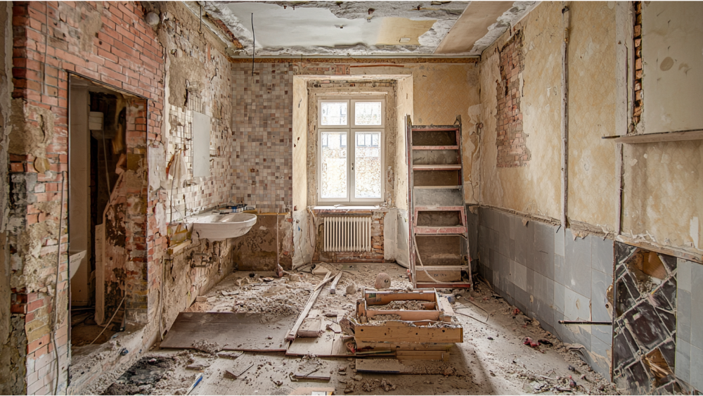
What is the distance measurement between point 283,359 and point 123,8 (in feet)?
9.39

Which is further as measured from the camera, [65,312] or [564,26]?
[564,26]

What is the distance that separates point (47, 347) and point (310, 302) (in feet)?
7.13

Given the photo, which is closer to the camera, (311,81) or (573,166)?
(573,166)

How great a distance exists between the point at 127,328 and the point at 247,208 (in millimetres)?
2116

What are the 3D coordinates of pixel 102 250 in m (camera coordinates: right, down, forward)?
(-2.05, 0.43, 2.75)

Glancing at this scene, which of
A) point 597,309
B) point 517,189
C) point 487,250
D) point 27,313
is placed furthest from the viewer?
point 487,250

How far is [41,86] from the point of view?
181 centimetres

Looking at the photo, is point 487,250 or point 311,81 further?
point 311,81

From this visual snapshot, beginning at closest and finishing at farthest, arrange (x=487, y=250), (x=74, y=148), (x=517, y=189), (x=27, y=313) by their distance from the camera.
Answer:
1. (x=27, y=313)
2. (x=74, y=148)
3. (x=517, y=189)
4. (x=487, y=250)

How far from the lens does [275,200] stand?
4.66 m

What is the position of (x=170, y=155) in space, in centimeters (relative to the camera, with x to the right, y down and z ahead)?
(-163, -38, 302)

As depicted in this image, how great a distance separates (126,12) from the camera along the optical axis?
2438 mm

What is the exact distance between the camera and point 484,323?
3.19 metres

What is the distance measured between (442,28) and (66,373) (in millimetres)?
4316

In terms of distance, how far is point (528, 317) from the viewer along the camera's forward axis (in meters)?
3.23

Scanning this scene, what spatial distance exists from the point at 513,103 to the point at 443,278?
212 cm

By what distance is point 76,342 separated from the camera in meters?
2.55

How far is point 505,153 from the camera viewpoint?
378 centimetres

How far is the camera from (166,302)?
117 inches

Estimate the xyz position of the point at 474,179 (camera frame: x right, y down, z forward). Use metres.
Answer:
(1.64, -0.24, 4.43)

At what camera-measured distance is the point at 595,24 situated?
7.66ft

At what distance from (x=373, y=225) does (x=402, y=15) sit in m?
2.98
